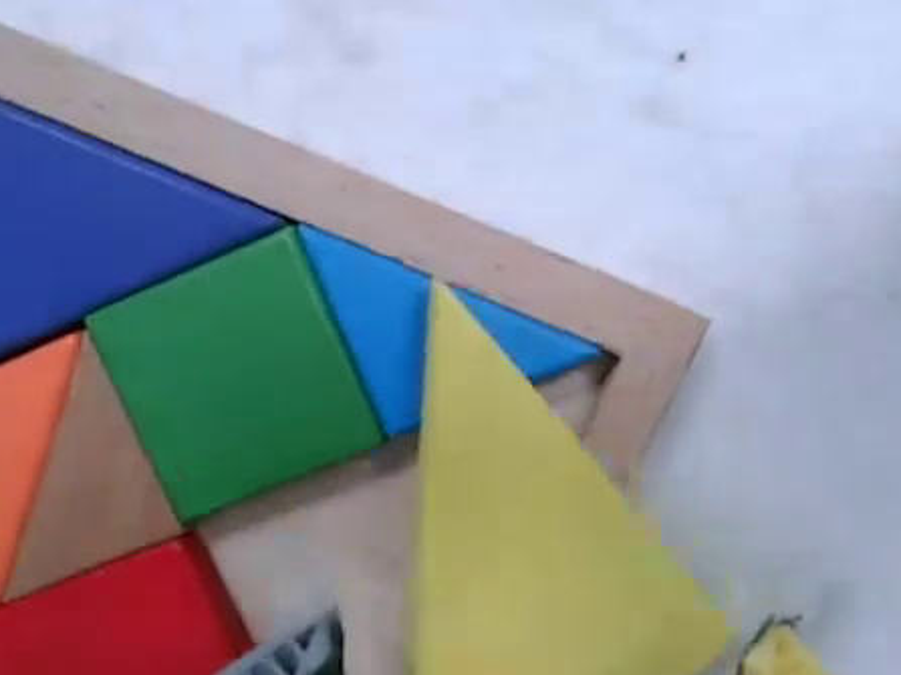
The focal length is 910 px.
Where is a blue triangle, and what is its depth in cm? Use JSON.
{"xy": [377, 299], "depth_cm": 12.6}
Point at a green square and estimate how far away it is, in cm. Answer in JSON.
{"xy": [230, 369], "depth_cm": 13.0}
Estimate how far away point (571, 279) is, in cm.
12.2
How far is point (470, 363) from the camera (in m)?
0.123
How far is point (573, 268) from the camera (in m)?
0.122
